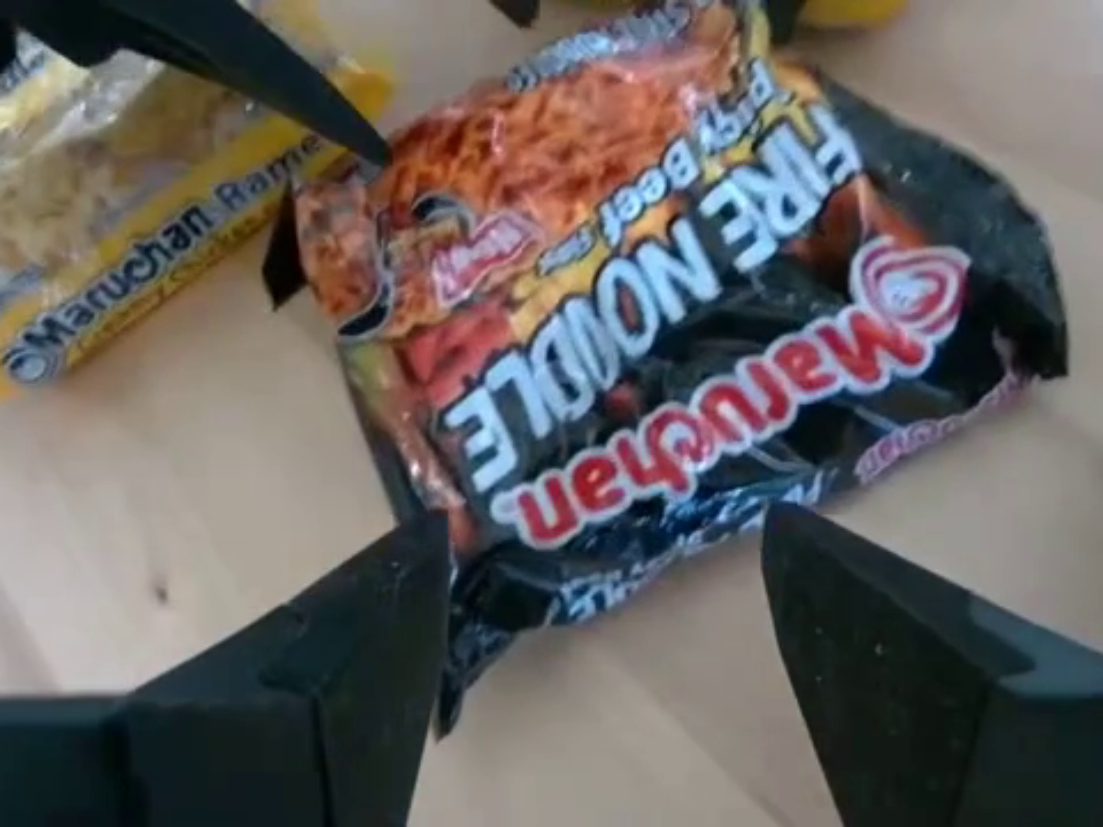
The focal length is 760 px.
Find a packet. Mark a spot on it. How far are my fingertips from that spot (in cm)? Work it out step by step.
Where the fingertips would meet: pixel (609, 545), depth ≈ 10.9 cm
Packet: pixel (685, 290), depth ≈ 13.2 cm
Forward = object depth − fingertip depth = 13.2 − 10.9 = 2.3 cm
Right of the fingertips ≈ 1.6 cm
Down from the fingertips ≈ -4.1 cm
Distance = √(forward² + right² + down²) = √(2.3² + 1.6² + (-4.1)²) = 5.0 cm
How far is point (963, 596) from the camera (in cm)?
7.3
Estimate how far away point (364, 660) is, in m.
0.063
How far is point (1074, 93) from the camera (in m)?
0.161
